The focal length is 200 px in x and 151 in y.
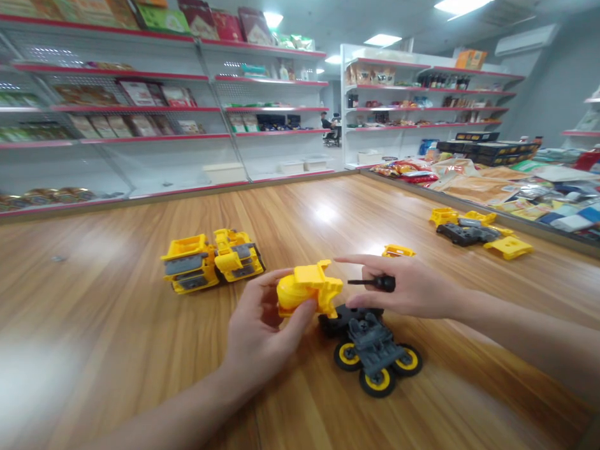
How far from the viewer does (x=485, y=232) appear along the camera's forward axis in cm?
33.5

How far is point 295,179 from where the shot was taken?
34.85 inches

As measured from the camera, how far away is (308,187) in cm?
76.8

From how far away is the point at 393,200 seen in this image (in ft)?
1.90

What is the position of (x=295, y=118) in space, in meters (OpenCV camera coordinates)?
(-0.032, -1.757, 2.544)

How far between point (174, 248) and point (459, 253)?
51.0cm

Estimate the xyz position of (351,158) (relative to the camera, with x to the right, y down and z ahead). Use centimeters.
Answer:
(81.9, -140.0, 303.9)

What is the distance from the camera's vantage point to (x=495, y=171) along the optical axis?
22.69 inches

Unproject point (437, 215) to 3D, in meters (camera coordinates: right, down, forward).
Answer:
(0.325, -0.032, 0.416)

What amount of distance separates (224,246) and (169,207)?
50.1 cm

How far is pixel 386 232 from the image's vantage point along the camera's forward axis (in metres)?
0.42

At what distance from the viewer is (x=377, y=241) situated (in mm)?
399

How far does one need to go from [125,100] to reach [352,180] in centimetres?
235.4

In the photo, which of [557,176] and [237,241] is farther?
[557,176]

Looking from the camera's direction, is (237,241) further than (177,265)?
Yes

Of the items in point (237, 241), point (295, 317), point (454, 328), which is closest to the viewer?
point (295, 317)

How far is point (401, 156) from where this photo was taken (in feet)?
11.05

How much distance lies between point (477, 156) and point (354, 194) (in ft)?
1.85

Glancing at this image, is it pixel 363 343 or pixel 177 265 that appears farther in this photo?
pixel 177 265

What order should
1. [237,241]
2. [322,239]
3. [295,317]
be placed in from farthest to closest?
[322,239], [237,241], [295,317]

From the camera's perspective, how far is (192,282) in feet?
1.04

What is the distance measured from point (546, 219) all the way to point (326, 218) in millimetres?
523

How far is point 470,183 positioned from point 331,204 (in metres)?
0.46
